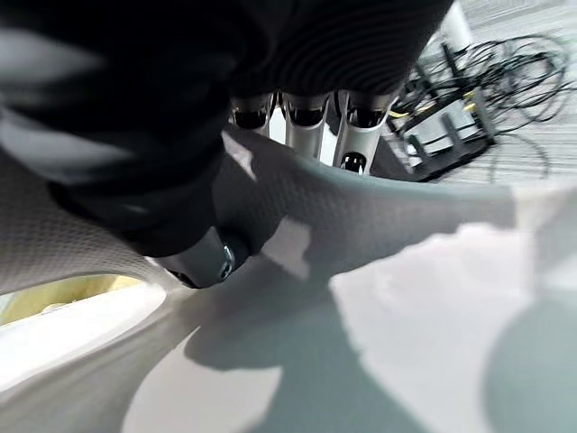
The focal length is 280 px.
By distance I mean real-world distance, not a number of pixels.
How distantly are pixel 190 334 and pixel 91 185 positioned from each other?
72mm

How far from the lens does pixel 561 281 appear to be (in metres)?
0.10

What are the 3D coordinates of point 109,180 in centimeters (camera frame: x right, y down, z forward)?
(-3.1, -0.9, 5.3)

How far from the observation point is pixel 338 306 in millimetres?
105

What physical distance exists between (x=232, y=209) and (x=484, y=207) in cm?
9.6

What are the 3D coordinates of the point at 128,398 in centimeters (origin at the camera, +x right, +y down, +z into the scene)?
(-4.7, 5.4, 9.1)

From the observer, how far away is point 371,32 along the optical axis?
6.0cm

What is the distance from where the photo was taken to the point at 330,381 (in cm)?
8.6

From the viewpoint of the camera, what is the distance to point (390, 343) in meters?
0.09

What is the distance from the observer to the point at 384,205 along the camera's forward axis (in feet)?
0.35

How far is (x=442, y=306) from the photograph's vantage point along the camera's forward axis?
0.10 metres

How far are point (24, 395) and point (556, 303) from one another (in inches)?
7.22

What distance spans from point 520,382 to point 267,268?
3.39 inches

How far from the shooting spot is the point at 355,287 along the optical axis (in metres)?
0.11

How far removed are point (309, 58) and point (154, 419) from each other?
0.349 ft

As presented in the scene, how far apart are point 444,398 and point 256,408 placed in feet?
0.17

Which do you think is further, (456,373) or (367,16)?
(456,373)

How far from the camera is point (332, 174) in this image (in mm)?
106

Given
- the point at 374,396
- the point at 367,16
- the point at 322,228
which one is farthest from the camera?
the point at 322,228

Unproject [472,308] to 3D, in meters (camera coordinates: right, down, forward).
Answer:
(0.067, 0.026, 0.097)

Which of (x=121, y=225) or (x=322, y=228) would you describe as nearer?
(x=121, y=225)

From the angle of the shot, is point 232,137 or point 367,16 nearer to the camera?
point 367,16

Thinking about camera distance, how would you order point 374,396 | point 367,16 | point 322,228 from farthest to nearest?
1. point 322,228
2. point 374,396
3. point 367,16
